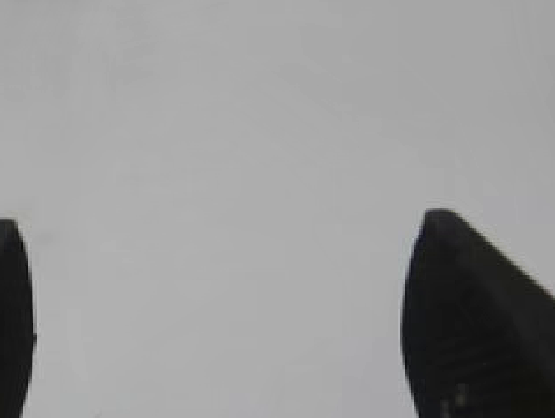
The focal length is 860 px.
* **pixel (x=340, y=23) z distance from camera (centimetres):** 45.9
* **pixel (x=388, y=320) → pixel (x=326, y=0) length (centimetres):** 18.5
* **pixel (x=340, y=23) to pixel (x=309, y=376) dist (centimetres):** 19.4
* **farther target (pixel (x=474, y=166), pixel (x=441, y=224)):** pixel (x=474, y=166)
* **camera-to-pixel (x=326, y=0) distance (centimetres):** 46.7
